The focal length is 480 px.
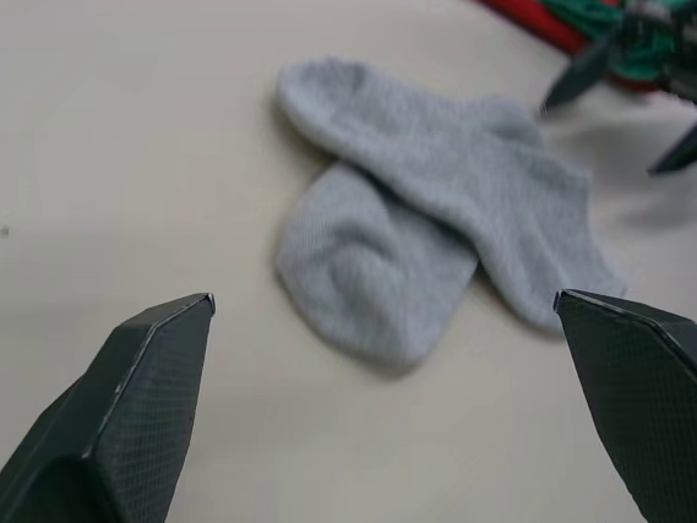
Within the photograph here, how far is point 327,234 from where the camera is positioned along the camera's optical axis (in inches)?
7.27

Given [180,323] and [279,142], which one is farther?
[279,142]

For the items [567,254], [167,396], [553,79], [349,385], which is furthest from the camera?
[553,79]

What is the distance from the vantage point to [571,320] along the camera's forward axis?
0.096 m

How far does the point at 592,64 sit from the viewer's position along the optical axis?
0.291 m

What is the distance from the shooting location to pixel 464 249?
0.207 meters

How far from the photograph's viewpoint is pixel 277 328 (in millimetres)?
159

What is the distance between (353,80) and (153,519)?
8.78 inches

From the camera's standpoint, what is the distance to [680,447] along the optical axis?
66mm

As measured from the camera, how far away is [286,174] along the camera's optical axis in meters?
0.199

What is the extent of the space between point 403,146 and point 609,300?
149mm

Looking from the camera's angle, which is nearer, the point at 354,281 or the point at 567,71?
the point at 354,281

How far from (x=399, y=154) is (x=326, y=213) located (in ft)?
0.173

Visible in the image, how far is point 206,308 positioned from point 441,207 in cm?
13.5

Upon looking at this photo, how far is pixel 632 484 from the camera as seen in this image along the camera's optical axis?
0.076 meters

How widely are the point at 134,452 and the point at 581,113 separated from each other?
12.89 inches

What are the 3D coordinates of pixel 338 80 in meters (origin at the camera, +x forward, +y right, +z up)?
(0.243, -0.005, 0.091)

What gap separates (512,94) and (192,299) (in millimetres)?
264

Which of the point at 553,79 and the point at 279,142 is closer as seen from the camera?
the point at 279,142

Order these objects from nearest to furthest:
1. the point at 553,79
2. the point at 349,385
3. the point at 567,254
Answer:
the point at 349,385 → the point at 567,254 → the point at 553,79

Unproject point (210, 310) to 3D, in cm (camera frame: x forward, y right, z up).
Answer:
(9.9, -2.9, -1.0)

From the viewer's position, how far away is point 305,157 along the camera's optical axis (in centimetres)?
20.9

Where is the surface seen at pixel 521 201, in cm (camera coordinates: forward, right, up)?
(23.6, 8.3, 2.9)
